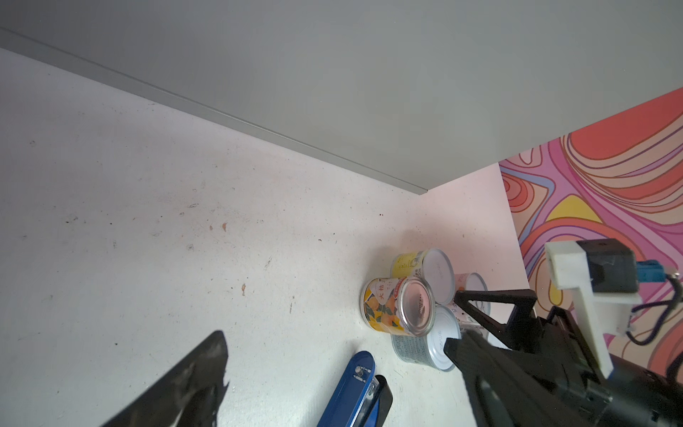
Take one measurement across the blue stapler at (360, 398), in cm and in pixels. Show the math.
True size ≈ 6.6 cm
Opposite edges: (336, 386), (387, 411)
Apparent size = √((387 - 336)² + (411 - 386)²) = 57 px
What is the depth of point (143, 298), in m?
0.20
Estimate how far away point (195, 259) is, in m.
0.23
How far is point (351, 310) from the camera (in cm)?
31.5
